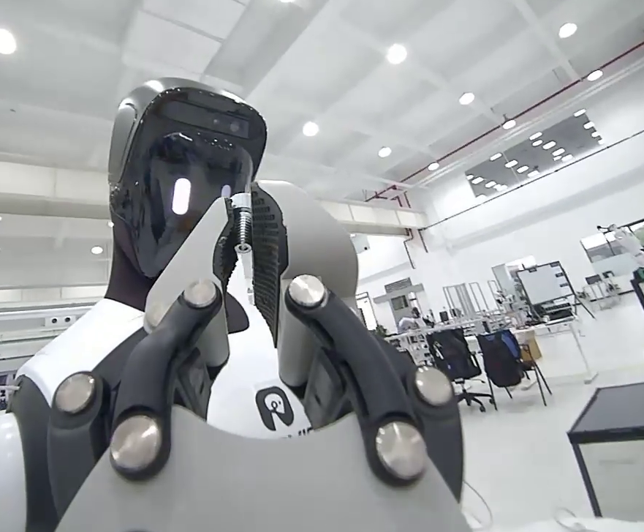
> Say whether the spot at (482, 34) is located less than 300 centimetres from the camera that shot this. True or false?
false
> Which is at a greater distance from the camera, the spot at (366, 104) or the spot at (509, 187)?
the spot at (509, 187)
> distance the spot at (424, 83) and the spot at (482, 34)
84 centimetres
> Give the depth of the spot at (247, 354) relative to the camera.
31 centimetres
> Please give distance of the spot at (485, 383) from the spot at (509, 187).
354 centimetres
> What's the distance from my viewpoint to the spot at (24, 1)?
224 centimetres
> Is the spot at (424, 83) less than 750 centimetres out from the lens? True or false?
true
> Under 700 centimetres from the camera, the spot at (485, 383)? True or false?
true
